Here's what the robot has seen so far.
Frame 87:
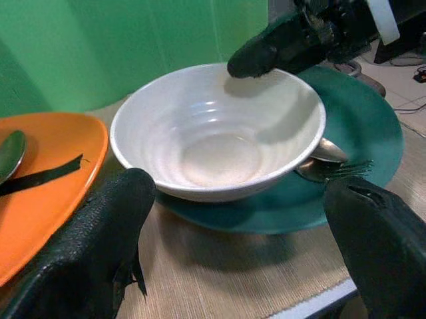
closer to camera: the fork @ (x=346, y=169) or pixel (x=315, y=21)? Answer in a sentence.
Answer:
Weighing the fork @ (x=346, y=169) against pixel (x=315, y=21) for camera distance, the nearer is pixel (x=315, y=21).
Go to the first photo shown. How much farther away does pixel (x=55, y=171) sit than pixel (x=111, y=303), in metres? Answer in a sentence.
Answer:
Along the viewing axis, pixel (x=55, y=171) lies beyond pixel (x=111, y=303) by 0.148 meters.
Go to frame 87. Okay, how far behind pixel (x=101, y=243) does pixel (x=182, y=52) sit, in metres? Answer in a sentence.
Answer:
Relative to the camera, pixel (x=182, y=52) is deeper than pixel (x=101, y=243) by 0.308 meters.
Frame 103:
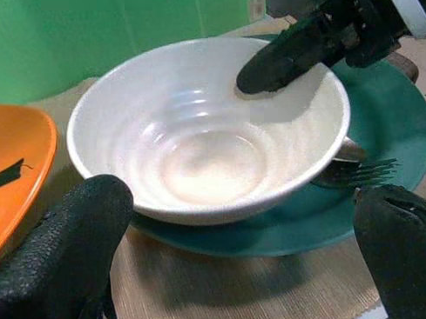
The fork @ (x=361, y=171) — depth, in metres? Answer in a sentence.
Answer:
Seen from the camera, the fork @ (x=361, y=171) lies at a depth of 0.216 meters.
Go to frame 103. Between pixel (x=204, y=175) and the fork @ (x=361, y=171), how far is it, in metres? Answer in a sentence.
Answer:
Pixel (x=204, y=175) lies at a distance from the fork @ (x=361, y=171) of about 0.098 meters.
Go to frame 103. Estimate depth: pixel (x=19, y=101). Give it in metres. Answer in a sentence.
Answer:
Pixel (x=19, y=101) lies at roughly 0.361 meters from the camera.
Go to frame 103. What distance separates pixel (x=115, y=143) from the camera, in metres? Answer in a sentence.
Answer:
The distance between the lens and pixel (x=115, y=143) is 0.226 meters.
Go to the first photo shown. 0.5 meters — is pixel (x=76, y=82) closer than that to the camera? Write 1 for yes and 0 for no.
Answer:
1
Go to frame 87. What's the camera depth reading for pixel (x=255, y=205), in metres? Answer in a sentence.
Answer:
The scene depth at pixel (x=255, y=205) is 0.188 meters.
